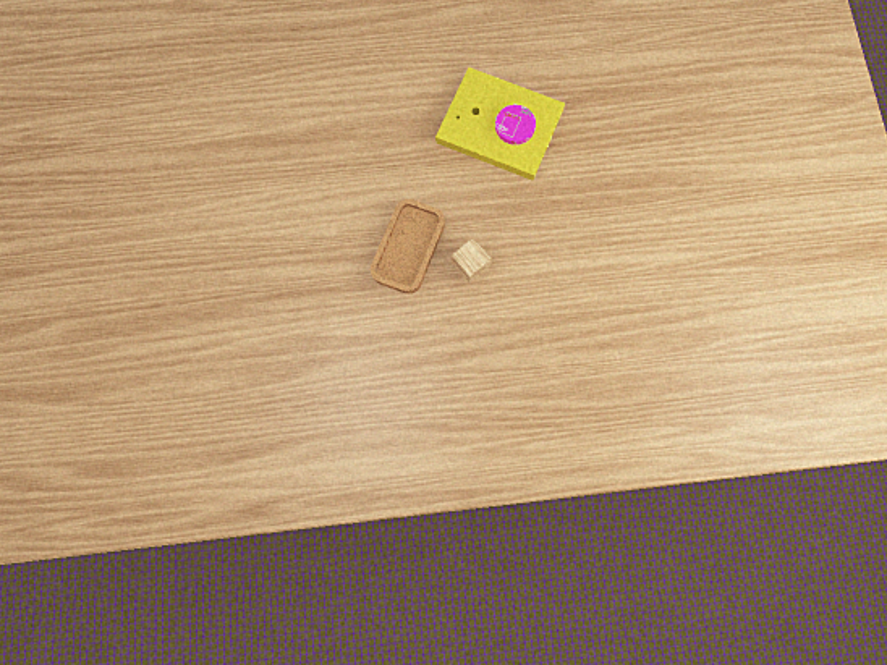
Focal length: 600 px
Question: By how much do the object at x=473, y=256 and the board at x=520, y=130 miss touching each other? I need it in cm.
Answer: 10.3 cm

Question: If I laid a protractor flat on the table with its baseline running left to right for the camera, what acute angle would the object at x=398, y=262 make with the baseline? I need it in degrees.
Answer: 69°

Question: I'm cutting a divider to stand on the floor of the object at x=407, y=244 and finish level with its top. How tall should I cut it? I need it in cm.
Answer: 0.8 cm

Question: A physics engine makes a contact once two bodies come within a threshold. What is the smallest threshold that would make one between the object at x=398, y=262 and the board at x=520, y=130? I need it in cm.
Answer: 8.1 cm

